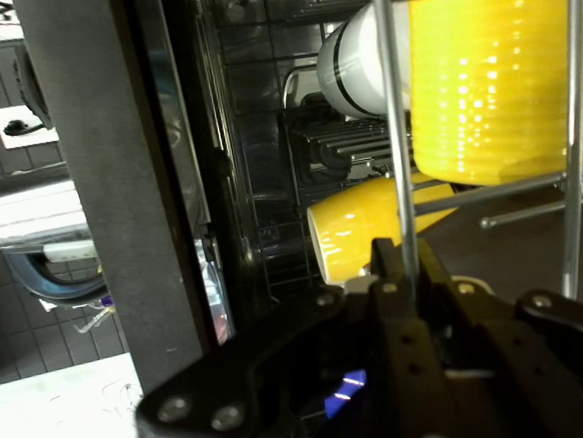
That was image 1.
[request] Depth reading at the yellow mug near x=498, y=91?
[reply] 173 mm
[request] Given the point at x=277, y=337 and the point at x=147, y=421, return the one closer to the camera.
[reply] the point at x=147, y=421
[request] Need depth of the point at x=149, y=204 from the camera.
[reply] 238 mm
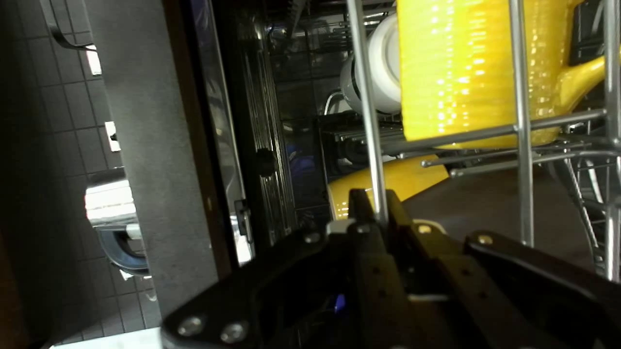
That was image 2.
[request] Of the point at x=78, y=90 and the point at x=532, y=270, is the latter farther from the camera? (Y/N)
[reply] N
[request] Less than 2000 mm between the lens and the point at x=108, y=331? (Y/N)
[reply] Y
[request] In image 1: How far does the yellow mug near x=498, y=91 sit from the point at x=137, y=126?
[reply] 166 mm
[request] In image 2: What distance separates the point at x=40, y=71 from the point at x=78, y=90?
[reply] 83 mm
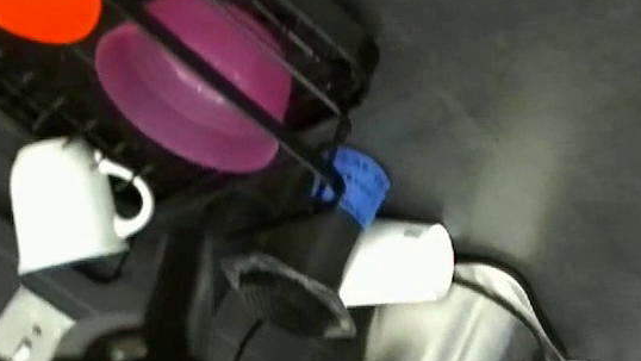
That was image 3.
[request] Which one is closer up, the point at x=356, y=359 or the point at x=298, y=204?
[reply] the point at x=298, y=204
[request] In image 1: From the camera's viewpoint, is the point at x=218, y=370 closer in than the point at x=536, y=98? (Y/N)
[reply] Y
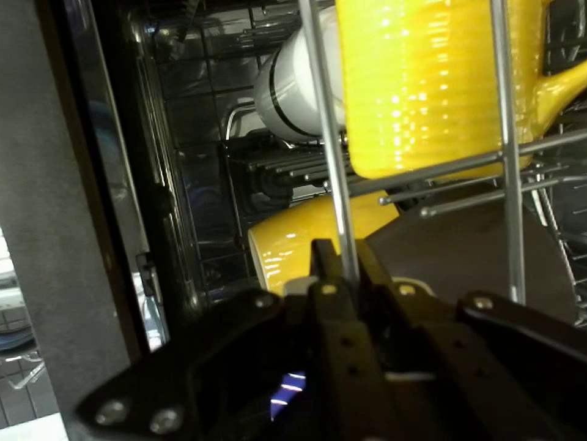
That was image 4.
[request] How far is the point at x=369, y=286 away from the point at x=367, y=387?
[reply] 61 mm
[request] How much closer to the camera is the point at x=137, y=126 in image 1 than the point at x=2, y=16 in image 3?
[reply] 299 mm
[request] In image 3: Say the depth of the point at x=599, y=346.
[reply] 722 mm
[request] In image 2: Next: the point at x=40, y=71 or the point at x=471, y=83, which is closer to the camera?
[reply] the point at x=471, y=83
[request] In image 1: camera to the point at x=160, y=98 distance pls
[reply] 244 mm
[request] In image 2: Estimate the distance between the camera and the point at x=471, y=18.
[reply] 167 mm
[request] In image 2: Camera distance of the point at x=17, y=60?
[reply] 713 mm
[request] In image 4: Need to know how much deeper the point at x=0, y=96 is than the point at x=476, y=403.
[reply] 100 mm
